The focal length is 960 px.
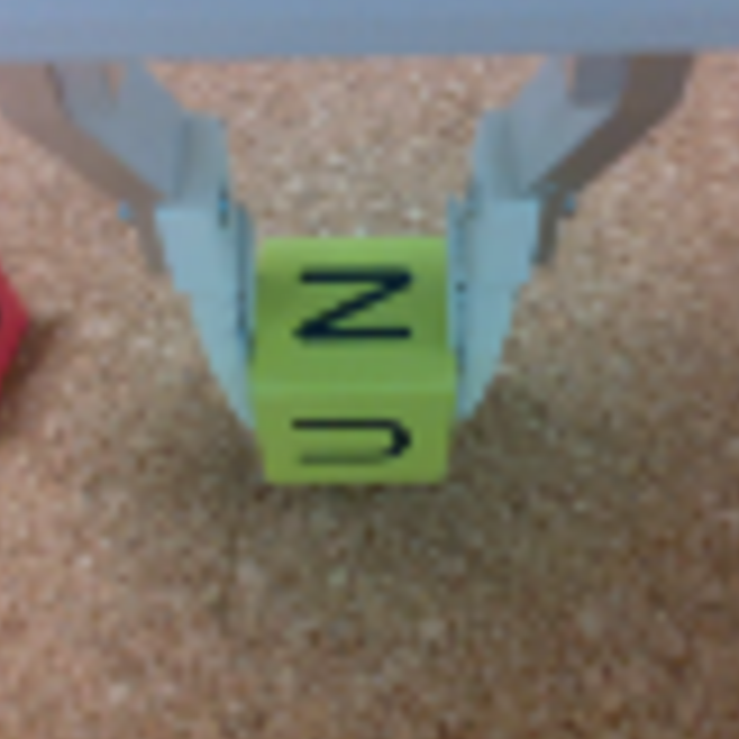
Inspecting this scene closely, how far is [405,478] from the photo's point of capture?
195 mm

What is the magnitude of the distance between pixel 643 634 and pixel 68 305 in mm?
151

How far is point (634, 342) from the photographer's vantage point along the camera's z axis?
21.6 centimetres

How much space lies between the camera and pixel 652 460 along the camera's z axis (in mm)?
200

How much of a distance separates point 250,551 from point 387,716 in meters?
0.04

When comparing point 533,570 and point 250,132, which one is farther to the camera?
point 250,132

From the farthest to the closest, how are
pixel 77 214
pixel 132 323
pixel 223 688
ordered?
pixel 77 214 > pixel 132 323 > pixel 223 688

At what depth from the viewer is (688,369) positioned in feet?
0.69

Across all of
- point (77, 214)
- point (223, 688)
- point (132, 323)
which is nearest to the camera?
point (223, 688)

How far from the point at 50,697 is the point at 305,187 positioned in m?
0.14

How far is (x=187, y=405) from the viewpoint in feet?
0.71

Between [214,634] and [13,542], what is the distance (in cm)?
4.9

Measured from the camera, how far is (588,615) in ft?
0.60

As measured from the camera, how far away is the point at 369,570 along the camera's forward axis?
192 millimetres

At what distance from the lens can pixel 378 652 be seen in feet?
0.60

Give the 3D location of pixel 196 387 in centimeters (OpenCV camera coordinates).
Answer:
(-3.9, 0.4, 22.0)

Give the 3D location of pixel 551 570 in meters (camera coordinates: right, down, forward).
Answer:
(0.036, 0.040, 0.189)

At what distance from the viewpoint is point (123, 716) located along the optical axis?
18.2cm

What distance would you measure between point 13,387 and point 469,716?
0.13 m

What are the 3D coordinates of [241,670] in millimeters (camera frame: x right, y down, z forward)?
(-24, 57, 184)

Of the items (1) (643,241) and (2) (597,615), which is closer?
(2) (597,615)

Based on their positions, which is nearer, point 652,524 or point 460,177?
point 652,524

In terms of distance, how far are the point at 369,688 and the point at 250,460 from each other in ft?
0.18
